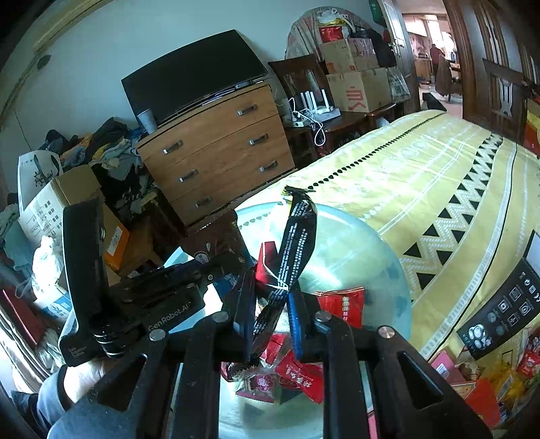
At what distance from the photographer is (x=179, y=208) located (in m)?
1.056

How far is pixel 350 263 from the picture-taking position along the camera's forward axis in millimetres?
345

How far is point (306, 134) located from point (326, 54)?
74.7 centimetres

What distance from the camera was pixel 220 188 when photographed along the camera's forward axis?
43.54 inches

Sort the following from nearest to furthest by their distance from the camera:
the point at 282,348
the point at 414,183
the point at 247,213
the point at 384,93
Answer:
the point at 282,348 < the point at 247,213 < the point at 414,183 < the point at 384,93

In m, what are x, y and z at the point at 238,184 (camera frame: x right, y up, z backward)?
(-0.173, 0.225, -1.144)

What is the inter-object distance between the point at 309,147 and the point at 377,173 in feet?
2.877

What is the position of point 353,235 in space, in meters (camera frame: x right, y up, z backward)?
(0.117, -0.016, -0.272)

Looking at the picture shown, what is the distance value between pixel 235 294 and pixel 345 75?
1590 millimetres

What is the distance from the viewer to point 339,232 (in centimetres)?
29.3

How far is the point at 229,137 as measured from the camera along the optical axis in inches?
39.01

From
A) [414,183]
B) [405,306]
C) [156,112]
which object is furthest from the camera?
[156,112]

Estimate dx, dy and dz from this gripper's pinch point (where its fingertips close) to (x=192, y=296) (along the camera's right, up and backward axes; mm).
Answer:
(-50, -10, 8)

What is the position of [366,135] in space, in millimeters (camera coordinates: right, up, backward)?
(390, 357, -710)

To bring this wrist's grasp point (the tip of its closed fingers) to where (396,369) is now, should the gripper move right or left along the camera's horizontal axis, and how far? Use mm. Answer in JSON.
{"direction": "right", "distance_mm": 38}

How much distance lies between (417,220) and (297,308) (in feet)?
1.367

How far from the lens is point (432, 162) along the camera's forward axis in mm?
467

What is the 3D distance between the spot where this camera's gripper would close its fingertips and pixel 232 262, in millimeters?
66

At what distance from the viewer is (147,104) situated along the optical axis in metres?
0.867

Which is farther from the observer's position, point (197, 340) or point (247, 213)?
point (247, 213)

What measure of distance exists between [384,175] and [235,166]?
31.41 inches

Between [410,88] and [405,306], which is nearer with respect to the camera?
[405,306]

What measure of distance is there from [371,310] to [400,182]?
0.368 m

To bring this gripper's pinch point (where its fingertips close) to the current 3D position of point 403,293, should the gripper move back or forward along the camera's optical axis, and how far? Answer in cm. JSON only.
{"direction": "forward", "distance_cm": 4.8}

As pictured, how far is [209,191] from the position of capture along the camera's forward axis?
1089mm

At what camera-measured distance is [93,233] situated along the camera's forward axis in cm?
8.7

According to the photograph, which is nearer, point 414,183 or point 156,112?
point 414,183
